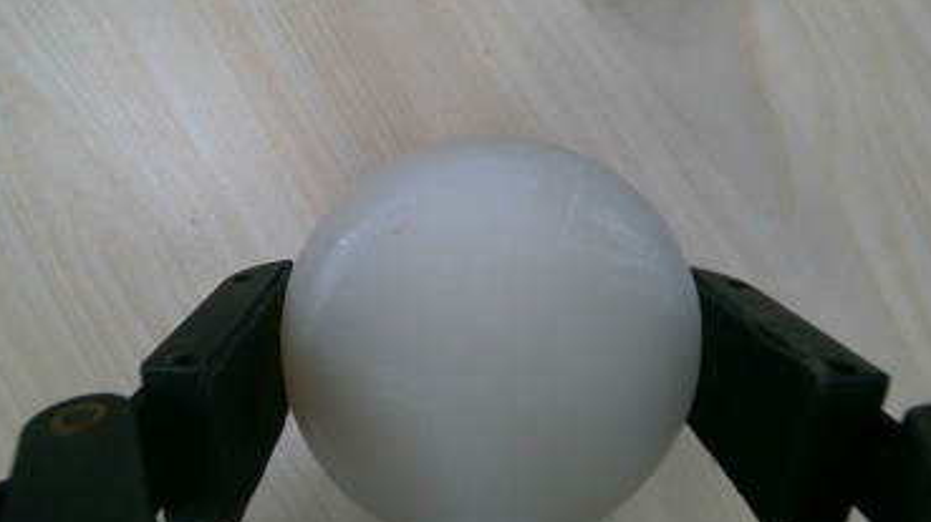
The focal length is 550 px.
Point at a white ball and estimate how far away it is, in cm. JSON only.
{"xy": [490, 326], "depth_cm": 7.6}
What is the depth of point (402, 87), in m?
0.149
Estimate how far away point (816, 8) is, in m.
0.146
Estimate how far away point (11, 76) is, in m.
0.150
